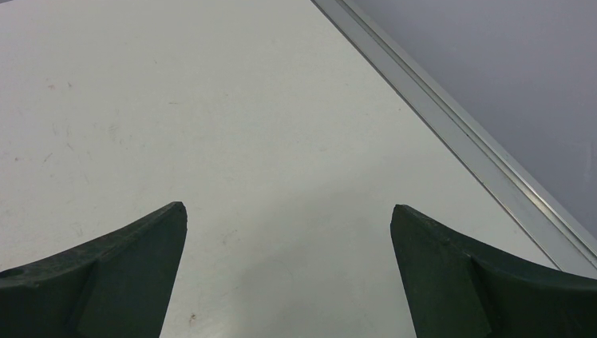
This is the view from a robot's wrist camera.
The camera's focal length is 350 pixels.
Operator: Compute the depth of the surface at x=302, y=23 in camera coordinates. In cm, please. Number only.
Robot: 36.2
Operator: How far is it from the surface at x=54, y=332 over to the surface at x=322, y=273, in cm? Number only.
Robot: 17.4
Operator: Which has the larger distance to the camera, the surface at x=160, y=220 or the surface at x=322, y=273?
Robot: surface at x=322, y=273
